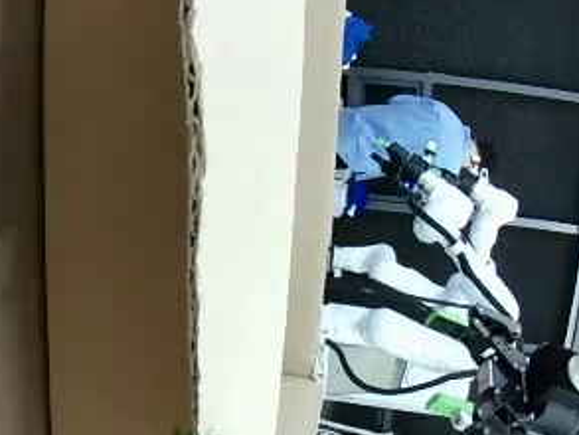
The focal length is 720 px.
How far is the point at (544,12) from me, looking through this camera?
431.9 cm
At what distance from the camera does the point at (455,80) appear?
449.0 cm
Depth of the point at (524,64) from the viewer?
440.8 cm
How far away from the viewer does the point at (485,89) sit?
448.8 cm
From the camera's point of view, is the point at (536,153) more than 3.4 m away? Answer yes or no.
yes
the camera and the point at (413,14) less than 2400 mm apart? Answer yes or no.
no
